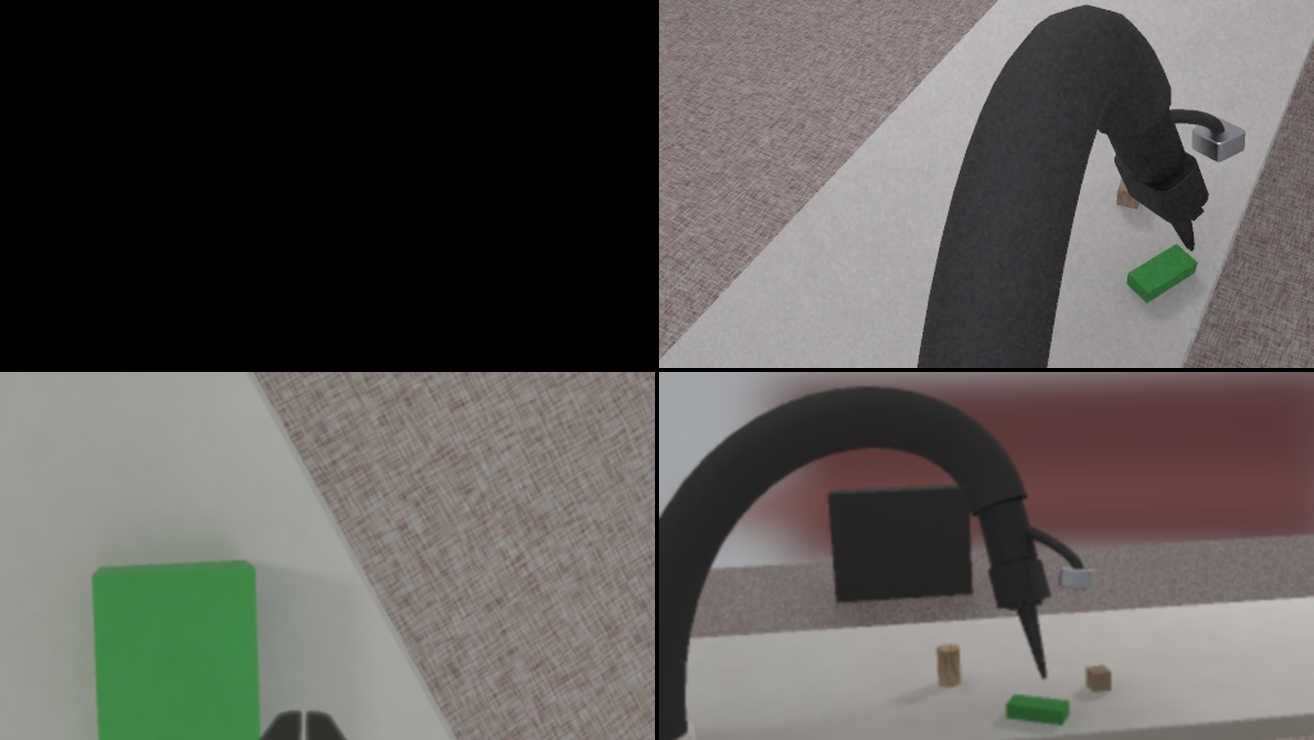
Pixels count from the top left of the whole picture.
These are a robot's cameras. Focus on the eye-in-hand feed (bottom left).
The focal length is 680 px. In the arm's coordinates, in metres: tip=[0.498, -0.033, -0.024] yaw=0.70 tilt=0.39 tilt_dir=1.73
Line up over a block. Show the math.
Block: pixel (174, 678)
Spot straight below the gripper: (254, 644)
Error right in the picture ≈ -0.020 m
Error up in the picture ≈ -0.003 m
Picture right, in the arm's axes = (cos(yaw), sin(yaw)) = (cos(0.70), sin(0.70)) = (0.765, 0.644)
Picture up, in the arm's axes = (-sin(yaw), cos(yaw)) = (-0.644, 0.765)
Move = error right × picture right + error up × picture up = -0.020 × (0.765, 0.644) + (-0.003) × (-0.644, 0.765) = (-0.013, -0.015) m
Goal = tip + move = (0.498, -0.033) + (-0.013, -0.015) = (0.485, -0.048) m
Length of the move = √((-0.013)² + (-0.015)²) = 0.01985 m
Lined up to begin with (within 0.02 m)? 0.01985 < 0.02, so yes
